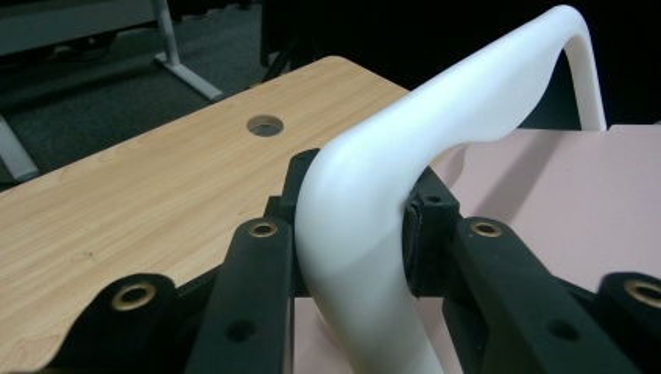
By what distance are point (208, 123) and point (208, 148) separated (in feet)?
0.170

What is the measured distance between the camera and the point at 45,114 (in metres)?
1.406

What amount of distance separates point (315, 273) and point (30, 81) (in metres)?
2.065

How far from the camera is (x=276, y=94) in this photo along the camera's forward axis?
0.523 metres

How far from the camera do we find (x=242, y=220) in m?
0.350

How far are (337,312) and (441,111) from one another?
0.061m

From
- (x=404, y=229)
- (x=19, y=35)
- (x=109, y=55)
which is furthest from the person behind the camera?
(x=109, y=55)

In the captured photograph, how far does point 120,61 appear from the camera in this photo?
174.8cm

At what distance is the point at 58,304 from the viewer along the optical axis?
0.270 metres

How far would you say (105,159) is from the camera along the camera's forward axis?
38.5 cm

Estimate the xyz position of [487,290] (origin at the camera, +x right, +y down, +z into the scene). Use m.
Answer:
(0.029, 0.019, 0.061)

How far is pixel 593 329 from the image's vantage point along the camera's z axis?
5.0cm

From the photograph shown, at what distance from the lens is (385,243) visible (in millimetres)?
84

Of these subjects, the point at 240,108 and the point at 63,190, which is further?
the point at 240,108

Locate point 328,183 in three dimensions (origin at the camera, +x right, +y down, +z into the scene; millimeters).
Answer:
(0, -1, 80)

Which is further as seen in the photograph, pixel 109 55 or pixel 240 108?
pixel 109 55

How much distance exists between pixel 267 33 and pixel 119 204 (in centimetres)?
122.5

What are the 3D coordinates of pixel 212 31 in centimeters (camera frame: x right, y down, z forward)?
(-72.5, -96.4, 209.4)

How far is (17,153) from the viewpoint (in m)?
1.211

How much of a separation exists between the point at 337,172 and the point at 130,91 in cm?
183.1

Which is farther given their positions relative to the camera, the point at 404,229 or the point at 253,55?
the point at 253,55

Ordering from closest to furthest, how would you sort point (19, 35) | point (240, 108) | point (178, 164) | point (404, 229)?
point (404, 229) < point (178, 164) < point (240, 108) < point (19, 35)

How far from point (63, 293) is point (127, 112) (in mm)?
1437
